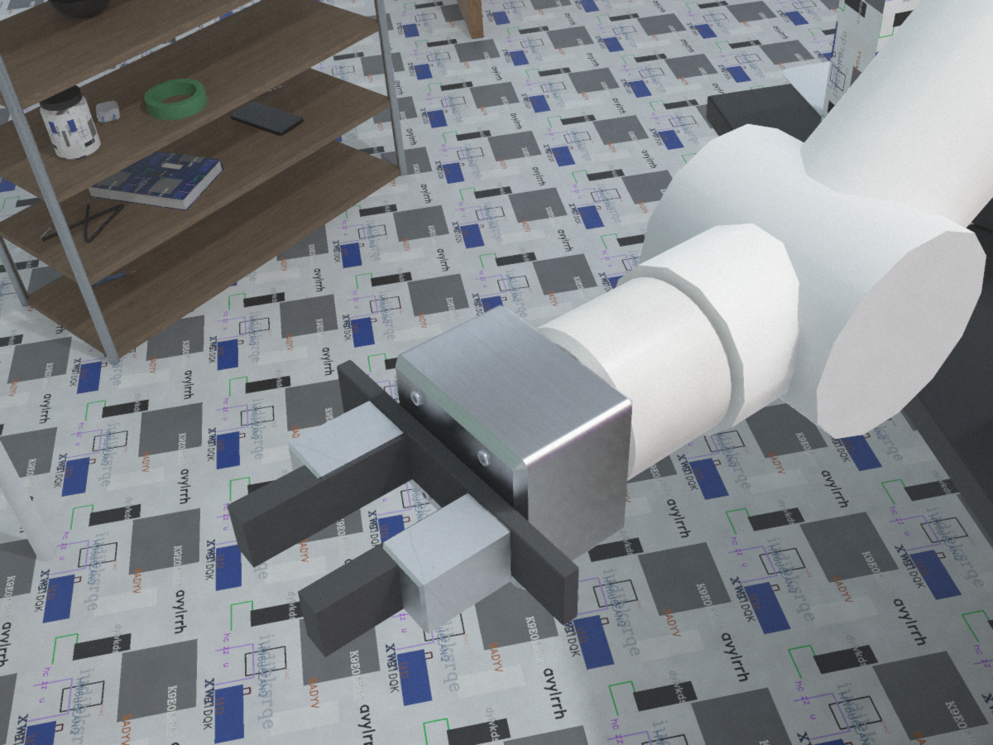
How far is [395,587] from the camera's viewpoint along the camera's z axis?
30.6 centimetres

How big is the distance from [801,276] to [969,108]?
0.266 ft

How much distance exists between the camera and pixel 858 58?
97.9 cm

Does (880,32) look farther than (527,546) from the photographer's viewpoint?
Yes

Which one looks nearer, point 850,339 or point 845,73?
point 850,339

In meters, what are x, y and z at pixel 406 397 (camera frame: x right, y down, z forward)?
(-0.028, 0.008, 0.345)

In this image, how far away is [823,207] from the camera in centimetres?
37.7

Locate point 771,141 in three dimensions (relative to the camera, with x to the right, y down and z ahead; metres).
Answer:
(0.103, -0.087, 0.411)

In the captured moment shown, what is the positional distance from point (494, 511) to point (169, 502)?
1.450 meters

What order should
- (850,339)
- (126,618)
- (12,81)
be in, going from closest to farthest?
(850,339) < (126,618) < (12,81)

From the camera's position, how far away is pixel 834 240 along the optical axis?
1.210 ft

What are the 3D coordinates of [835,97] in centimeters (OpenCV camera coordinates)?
(32.0, -25.9, 103.2)

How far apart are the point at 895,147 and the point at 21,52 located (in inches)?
65.21

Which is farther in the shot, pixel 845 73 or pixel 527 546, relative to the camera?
pixel 845 73

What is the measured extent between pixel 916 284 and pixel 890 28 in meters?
0.657

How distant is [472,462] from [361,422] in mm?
42

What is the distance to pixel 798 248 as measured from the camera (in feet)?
1.224

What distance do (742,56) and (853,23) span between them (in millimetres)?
1728

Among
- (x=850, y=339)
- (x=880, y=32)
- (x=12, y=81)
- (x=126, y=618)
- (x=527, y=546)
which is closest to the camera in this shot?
(x=527, y=546)

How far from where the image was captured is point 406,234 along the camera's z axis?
2.156 metres

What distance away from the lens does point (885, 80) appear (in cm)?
38.5

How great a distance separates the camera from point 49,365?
6.316 feet

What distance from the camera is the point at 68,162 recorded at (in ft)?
5.820
